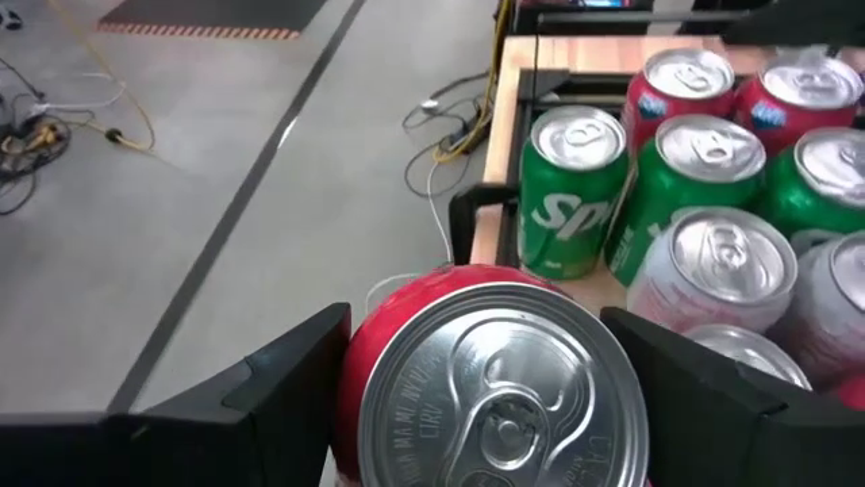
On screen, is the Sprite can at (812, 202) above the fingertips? Yes.
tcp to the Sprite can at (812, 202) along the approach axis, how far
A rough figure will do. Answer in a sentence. The forward distance from the fingertips along the gripper's pointing direction to the Sprite can at (812, 202) is 12 cm.
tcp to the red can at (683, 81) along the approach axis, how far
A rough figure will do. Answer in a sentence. The forward distance from the fingertips along the gripper's pointing direction to the red can at (683, 81) is 20 cm.
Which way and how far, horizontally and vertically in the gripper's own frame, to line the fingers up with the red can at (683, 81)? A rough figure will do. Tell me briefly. You'd move 15 cm to the right and 6 cm up.
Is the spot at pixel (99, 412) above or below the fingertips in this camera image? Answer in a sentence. In the camera image, the spot at pixel (99, 412) is below the fingertips.
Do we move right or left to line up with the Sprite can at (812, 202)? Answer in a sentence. From the hand's current position, the Sprite can at (812, 202) is to the right.
